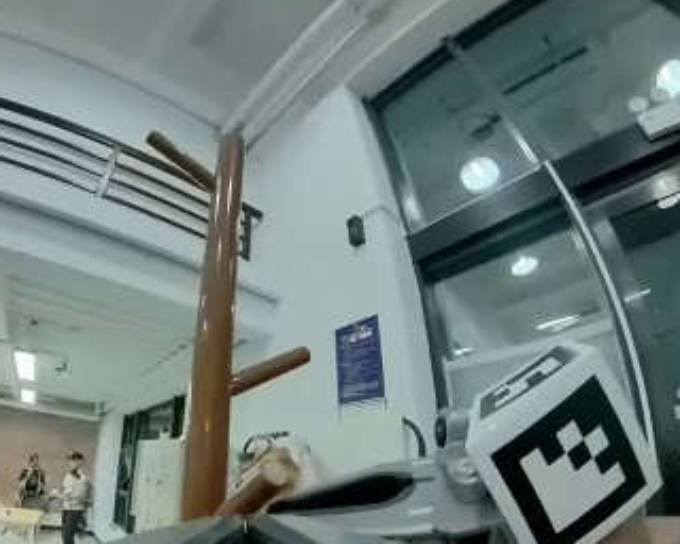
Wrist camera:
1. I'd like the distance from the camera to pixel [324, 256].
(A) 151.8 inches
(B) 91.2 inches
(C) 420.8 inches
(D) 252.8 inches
B
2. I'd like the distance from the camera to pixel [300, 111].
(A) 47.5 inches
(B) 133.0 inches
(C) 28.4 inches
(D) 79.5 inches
B
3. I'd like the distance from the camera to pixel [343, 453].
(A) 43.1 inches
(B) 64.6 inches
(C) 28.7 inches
A
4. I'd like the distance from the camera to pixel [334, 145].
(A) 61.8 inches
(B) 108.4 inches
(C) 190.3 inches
B
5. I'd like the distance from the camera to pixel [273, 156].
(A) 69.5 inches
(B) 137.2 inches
B
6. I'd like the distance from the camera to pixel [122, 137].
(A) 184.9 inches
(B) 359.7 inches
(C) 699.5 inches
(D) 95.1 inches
D
